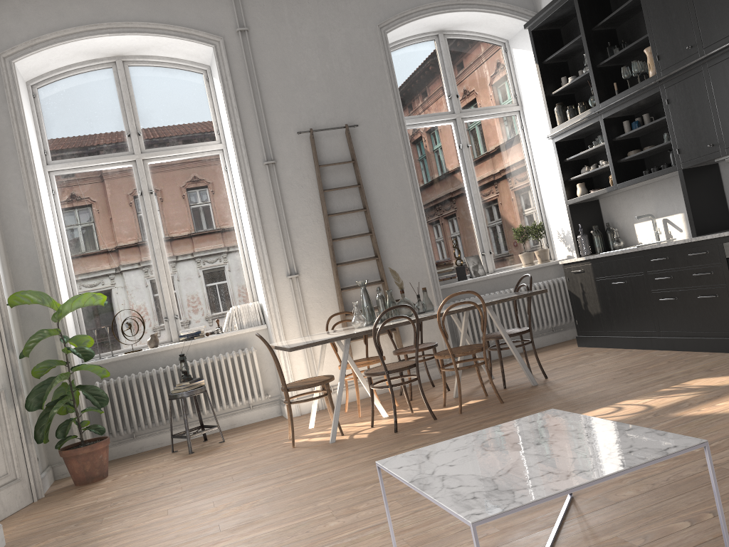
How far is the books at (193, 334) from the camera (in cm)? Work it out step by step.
Opposite edges: (178, 335), (205, 333)
True span ≈ 26.4 cm
Apparent span = √((205 − 178)² + (335 − 333)²) = 27 px
Focal length ≈ 630 px
Depth = focal length × true span / apparent span = 630 × 26.4 / 27 = 616.0 cm
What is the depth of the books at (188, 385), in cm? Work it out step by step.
Opposite edges: (172, 390), (204, 381)
True span ≈ 30.6 cm
Apparent span = √((204 − 172)² + (390 − 381)²) = 33 px
Depth = focal length × true span / apparent span = 630 × 30.6 / 33 = 584.2 cm
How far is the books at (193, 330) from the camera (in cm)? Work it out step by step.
Opposite edges: (179, 331), (205, 329)
True span ≈ 25.6 cm
Apparent span = √((205 − 179)² + (331 − 329)²) = 26 px
Depth = focal length × true span / apparent span = 630 × 25.6 / 26 = 620.3 cm
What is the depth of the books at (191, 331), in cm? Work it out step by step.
Opposite edges: (179, 333), (204, 330)
True span ≈ 24.5 cm
Apparent span = √((204 − 179)² + (333 − 330)²) = 25 px
Depth = focal length × true span / apparent span = 630 × 24.5 / 25 = 617.4 cm
